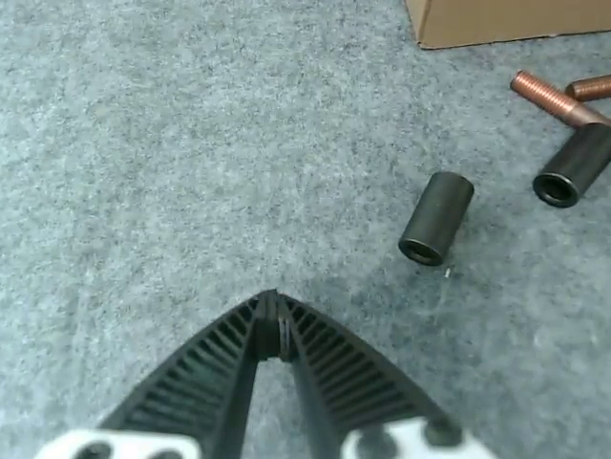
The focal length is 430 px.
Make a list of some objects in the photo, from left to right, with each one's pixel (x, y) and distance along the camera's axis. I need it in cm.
- black metal cylinder: [436, 218]; 16.1 cm
- brown cardboard box: [436, 24]; 20.0 cm
- copper threaded rod: [538, 92]; 19.3 cm
- black metal cylinder: [568, 175]; 16.6 cm
- copper threaded rod: [593, 88]; 19.2 cm

